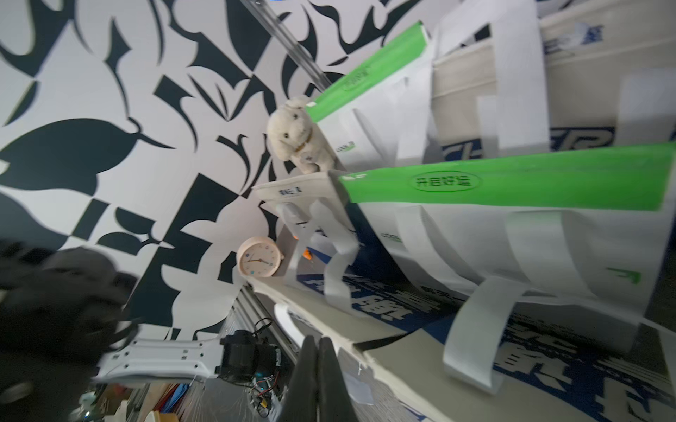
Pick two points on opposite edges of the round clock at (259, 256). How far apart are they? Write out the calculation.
Actual size ≈ 13.4 cm
Endpoints: (236, 256), (283, 256)
Size in pixels = 283 - 236 = 47 px
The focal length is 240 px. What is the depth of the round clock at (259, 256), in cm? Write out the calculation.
Depth = focal length * actual size / size in pixels = 240 * 13.4 / 47 = 68.4 cm
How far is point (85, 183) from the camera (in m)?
0.546
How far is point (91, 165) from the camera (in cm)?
54.6
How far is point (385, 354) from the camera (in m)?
0.163
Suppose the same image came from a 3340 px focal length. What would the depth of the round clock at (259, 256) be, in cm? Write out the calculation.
Depth = focal length * actual size / size in pixels = 3340 * 13.4 / 47 = 952.3 cm
